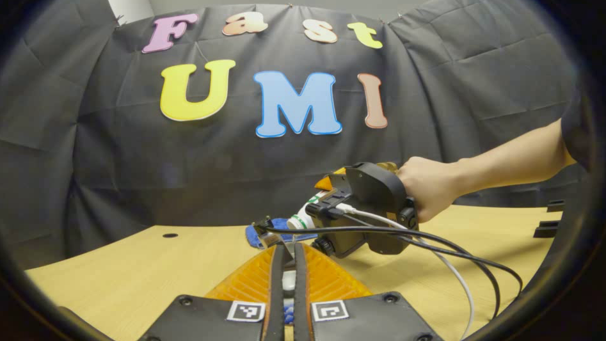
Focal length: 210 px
Prompt: Estimate how far from the lens pixel [274, 32] is. Tell me briefly.
Response: 810 mm from the camera.

Prompt: Estimate how far from the lens pixel [283, 82] is. Tell me briefly.
Response: 807 mm from the camera.

Prompt: Estimate how far from the lens pixel [422, 138] is. Tell me briefly.
Response: 904 mm from the camera.

Prompt: Estimate how far from the lens pixel [237, 40] is. Tell me briefly.
Response: 759 mm from the camera.

Prompt: Estimate how far from the lens pixel [203, 151] is. Tell me briefly.
Response: 723 mm from the camera.

